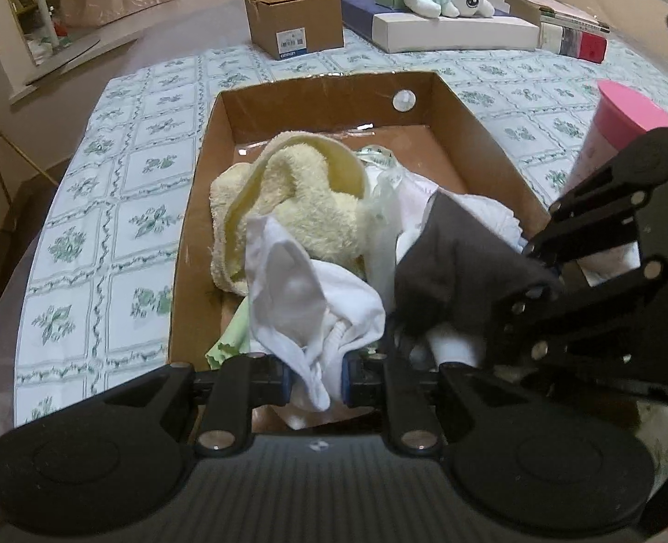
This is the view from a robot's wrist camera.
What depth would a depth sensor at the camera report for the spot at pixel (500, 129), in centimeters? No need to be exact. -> 34 cm
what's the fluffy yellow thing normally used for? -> drying or wiping things
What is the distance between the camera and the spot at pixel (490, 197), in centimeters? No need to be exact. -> 24 cm
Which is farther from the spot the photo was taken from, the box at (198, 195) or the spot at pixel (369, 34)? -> the spot at pixel (369, 34)
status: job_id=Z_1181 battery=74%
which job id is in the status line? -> Z_1181
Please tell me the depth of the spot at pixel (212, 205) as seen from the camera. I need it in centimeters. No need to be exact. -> 21 cm
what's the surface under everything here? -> a pale cloth with a green leafy print
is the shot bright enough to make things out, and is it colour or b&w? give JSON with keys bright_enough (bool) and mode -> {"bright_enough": true, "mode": "colour"}
